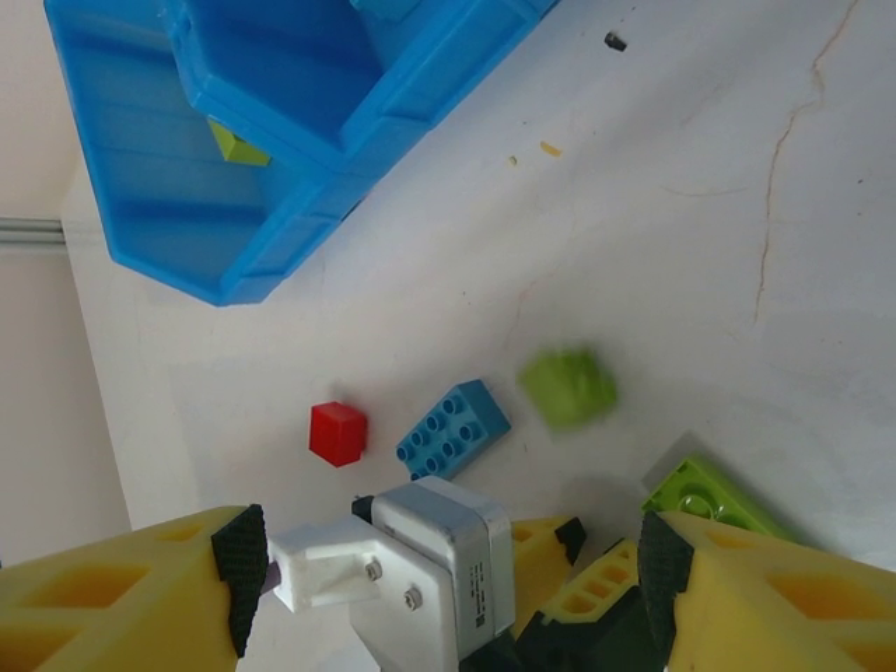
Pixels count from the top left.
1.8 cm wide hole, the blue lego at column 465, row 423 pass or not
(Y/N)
N

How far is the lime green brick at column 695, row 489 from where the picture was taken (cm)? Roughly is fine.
21 cm.

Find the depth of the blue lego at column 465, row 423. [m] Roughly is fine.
Maybe 0.27 m.

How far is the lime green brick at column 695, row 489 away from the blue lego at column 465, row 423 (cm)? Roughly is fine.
Around 11 cm.

